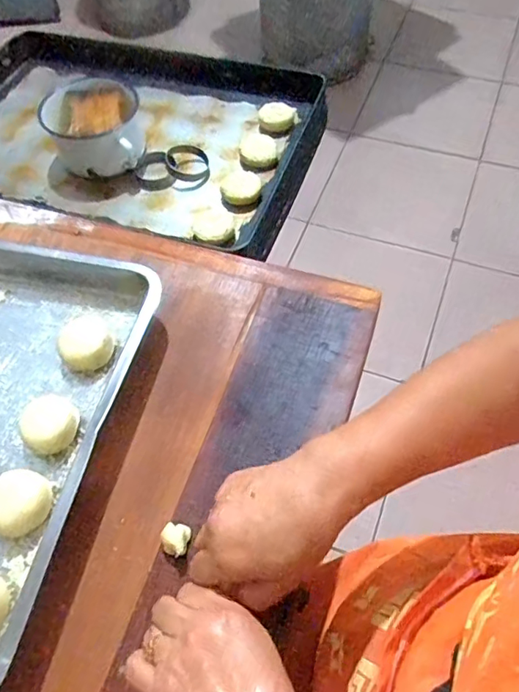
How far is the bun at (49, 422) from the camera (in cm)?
48.1
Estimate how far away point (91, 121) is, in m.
0.779
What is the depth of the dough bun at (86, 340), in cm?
52.0
